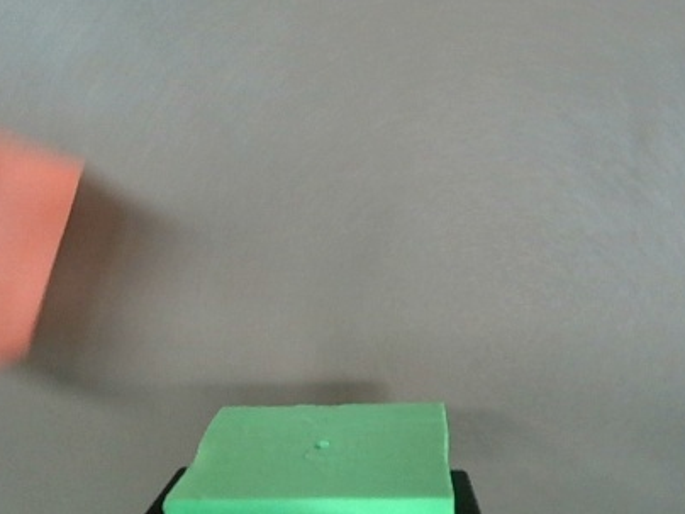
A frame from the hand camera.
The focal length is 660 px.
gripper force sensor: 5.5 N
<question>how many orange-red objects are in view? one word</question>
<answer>One</answer>
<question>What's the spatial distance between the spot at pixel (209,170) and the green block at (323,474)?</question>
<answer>Roughly 0.11 m.</answer>
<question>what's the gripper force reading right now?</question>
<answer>5.5 N</answer>
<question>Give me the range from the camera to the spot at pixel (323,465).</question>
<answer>Roughly 0.14 m.</answer>
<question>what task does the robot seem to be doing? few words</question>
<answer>Possibly picking or placing blocks</answer>
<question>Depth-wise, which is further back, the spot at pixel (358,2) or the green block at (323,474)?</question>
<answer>The spot at pixel (358,2).</answer>
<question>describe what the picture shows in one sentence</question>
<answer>A green block sits at the bottom edge between dark gripper parts, over a plain grey surface with a blurry orange-red object at the left edge.</answer>
